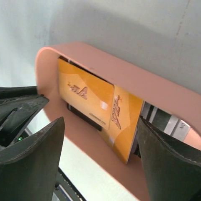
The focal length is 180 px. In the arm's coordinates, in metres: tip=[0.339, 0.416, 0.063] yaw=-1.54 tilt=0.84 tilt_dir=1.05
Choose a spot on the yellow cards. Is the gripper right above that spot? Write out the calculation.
Yellow cards: pixel (90, 94)
Spot straight below the gripper: (118, 109)
Error right in the picture ≈ -0.038 m
Error up in the picture ≈ 0.002 m
Picture right, in the arm's axes = (cos(yaw), sin(yaw)) = (cos(-1.54), sin(-1.54)) = (0.031, -1.000)
Picture up, in the arm's axes = (-sin(yaw), cos(yaw)) = (1.000, 0.031)
Move = error right * picture right + error up * picture up = -0.038 * (0.031, -1.000) + 0.002 * (1.000, 0.031) = (0.001, 0.038) m
Target = tip + move = (0.339, 0.416) + (0.001, 0.038) = (0.340, 0.454) m
Length of the move = sqrt(0.001^2 + 0.038^2) = 0.038 m
Lined up (within 0.02 m)? 0.038 >= 0.02, so no
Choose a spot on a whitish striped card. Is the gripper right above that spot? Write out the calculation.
Whitish striped card: pixel (170, 123)
Spot straight below the gripper: (118, 109)
Error right in the picture ≈ 0.045 m
Error up in the picture ≈ 0.003 m
Picture right, in the arm's axes = (cos(yaw), sin(yaw)) = (cos(-1.54), sin(-1.54)) = (0.031, -1.000)
Picture up, in the arm's axes = (-sin(yaw), cos(yaw)) = (1.000, 0.031)
Move = error right * picture right + error up * picture up = 0.045 * (0.031, -1.000) + 0.003 * (1.000, 0.031) = (0.004, -0.045) m
Target = tip + move = (0.339, 0.416) + (0.004, -0.045) = (0.343, 0.371) m
Length of the move = sqrt(0.004^2 + (-0.045)^2) = 0.045 m
Lined up (within 0.02 m)? 0.045 >= 0.02, so no
